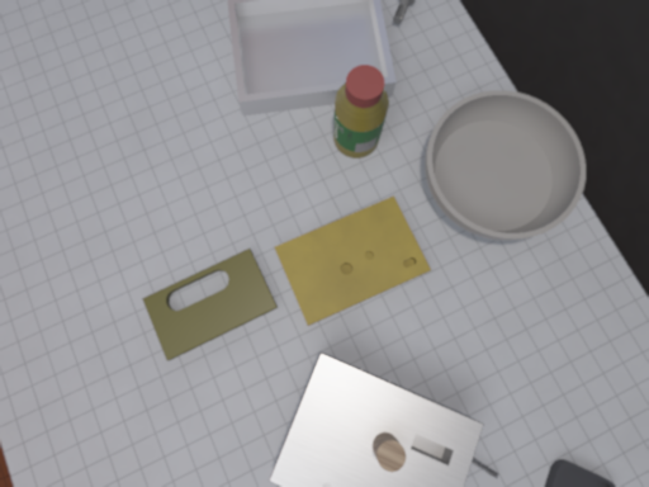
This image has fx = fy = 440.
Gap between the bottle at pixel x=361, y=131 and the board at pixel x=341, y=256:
0.048 meters
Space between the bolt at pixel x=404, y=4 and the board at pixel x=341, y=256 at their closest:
0.185 meters
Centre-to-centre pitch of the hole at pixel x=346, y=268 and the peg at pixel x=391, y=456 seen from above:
0.140 meters
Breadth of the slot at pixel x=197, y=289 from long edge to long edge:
0.019 meters
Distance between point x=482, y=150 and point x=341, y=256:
0.171 meters
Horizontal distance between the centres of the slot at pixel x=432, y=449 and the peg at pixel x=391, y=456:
0.034 meters
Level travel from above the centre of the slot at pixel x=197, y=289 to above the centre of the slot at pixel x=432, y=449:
0.225 meters
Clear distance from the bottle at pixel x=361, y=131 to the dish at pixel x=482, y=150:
0.043 meters
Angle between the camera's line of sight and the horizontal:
77°
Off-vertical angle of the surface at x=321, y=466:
90°
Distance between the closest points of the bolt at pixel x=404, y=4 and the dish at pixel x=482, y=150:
0.114 meters
